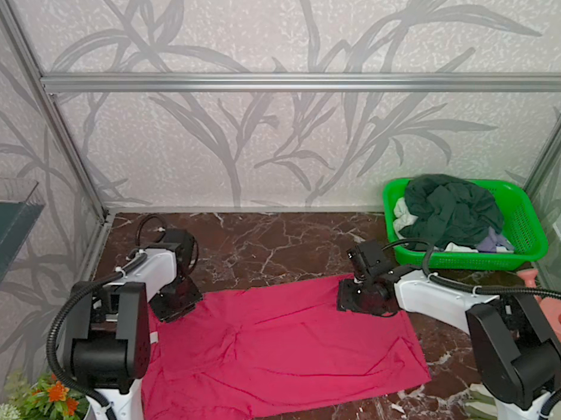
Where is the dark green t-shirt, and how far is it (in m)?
(448, 209), 1.065 m
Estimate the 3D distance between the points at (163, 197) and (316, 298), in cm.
53.8
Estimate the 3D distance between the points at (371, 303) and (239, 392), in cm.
32.7
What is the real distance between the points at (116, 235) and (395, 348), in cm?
78.3
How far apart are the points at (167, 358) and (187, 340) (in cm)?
5.8
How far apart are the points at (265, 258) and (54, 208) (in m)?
0.527
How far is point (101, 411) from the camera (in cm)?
58.5
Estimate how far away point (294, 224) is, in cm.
121.5
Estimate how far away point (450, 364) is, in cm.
95.2
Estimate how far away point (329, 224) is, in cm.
121.2
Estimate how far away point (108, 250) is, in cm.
115.7
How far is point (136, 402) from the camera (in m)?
0.613
